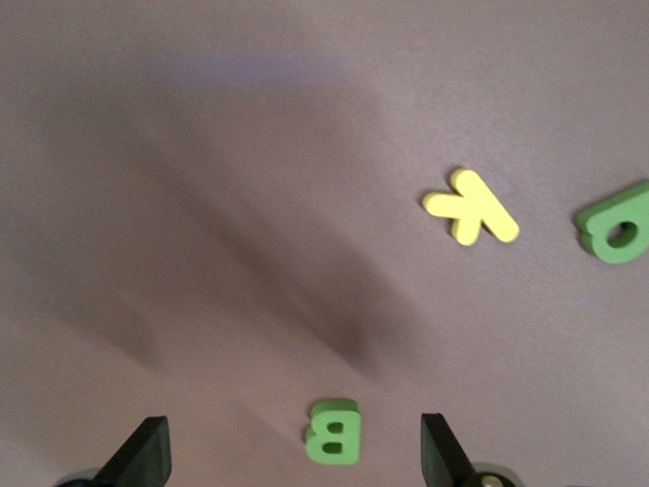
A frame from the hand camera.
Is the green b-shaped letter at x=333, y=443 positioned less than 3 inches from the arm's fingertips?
yes

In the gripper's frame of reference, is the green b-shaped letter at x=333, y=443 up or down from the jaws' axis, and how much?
1.2 inches down

